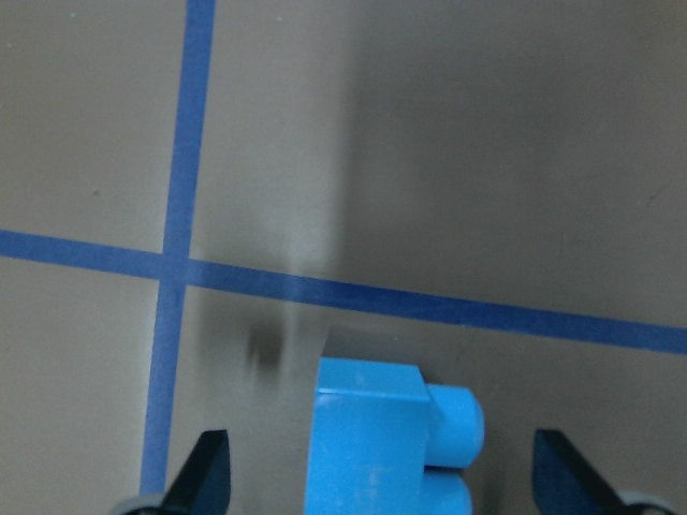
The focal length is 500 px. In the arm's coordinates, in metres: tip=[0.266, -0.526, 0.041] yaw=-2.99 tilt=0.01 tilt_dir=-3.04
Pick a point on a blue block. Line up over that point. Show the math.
Blue block: pixel (382, 424)
Spot straight below the gripper: (385, 437)
Error right in the picture ≈ 0.000 m
Error up in the picture ≈ 0.004 m
Picture right, in the arm's axes = (cos(yaw), sin(yaw)) = (cos(-2.99), sin(-2.99)) = (-0.989, -0.151)
Picture up, in the arm's axes = (-sin(yaw), cos(yaw)) = (0.151, -0.989)
Move = error right · picture right + error up · picture up = 0.000 · (-0.989, -0.151) + 0.004 · (0.151, -0.989) = (0.001, -0.004) m
Target = tip + move = (0.266, -0.526) + (0.001, -0.004) = (0.267, -0.530) m
Length of the move = √(0.001² + (-0.004)²) = 0.004 m
Lined up before the move (within 0.02 m)? 0.004 < 0.02, so yes
